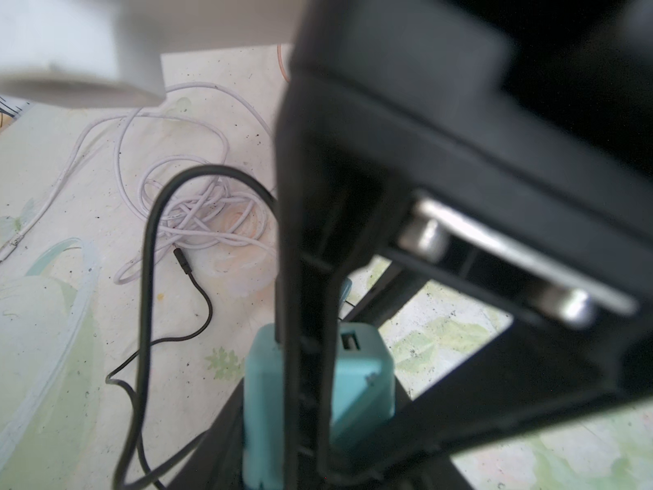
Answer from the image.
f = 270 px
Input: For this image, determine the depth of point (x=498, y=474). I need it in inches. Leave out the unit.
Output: 7.2
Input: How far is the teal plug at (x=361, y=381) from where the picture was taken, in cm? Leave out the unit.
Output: 7.1
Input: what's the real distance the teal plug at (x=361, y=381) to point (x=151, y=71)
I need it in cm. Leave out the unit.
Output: 9.0
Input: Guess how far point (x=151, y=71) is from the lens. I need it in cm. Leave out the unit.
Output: 6.6
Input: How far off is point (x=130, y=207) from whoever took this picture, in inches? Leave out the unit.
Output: 10.5
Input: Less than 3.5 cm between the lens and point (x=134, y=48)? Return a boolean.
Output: false
